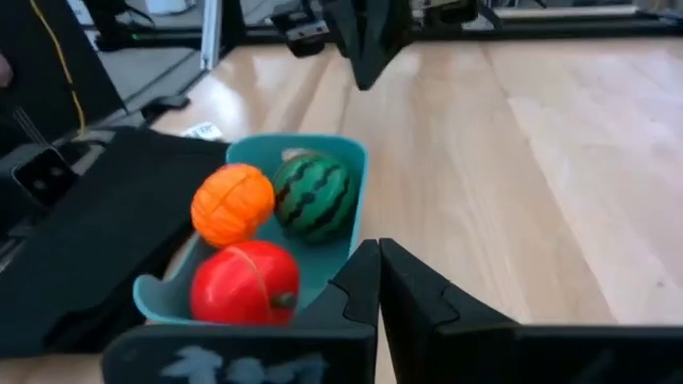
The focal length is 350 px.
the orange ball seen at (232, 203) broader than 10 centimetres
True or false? False
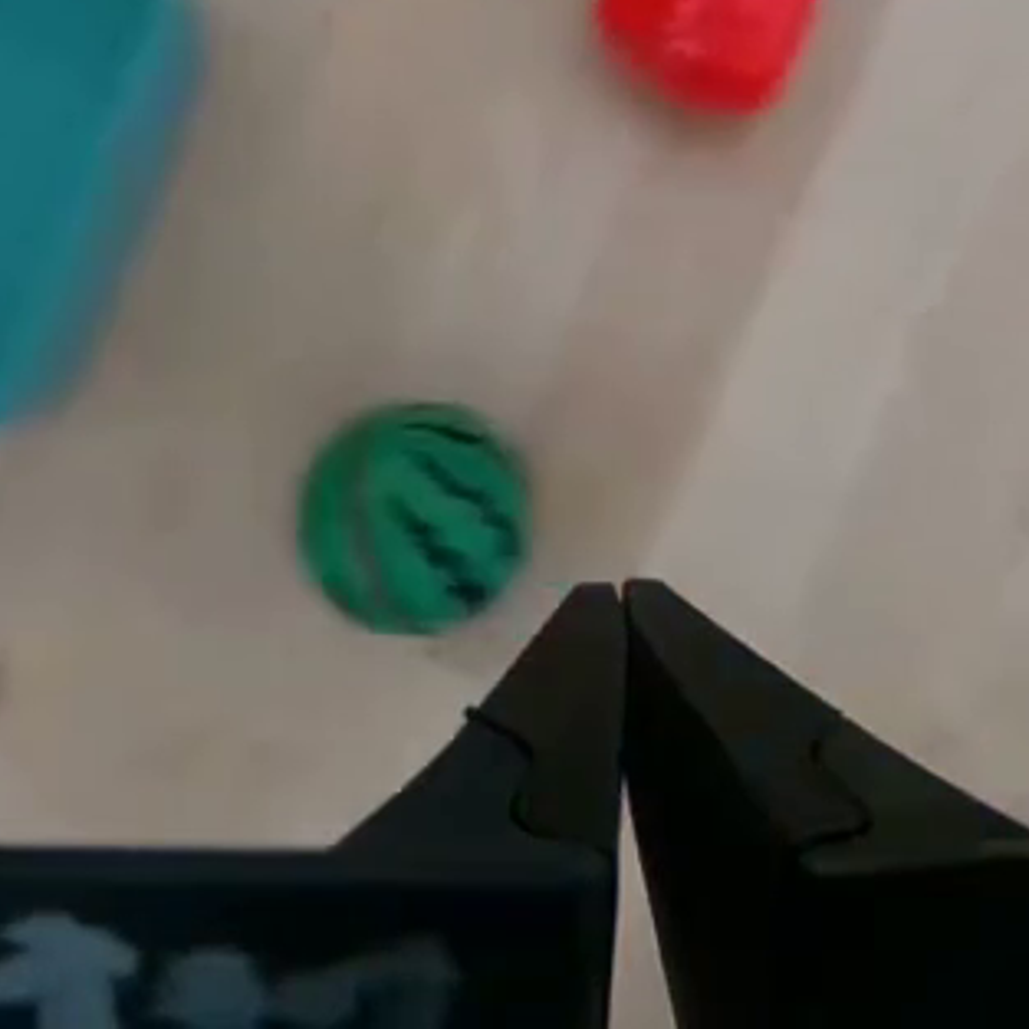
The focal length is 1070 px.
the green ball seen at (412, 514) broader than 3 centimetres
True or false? True
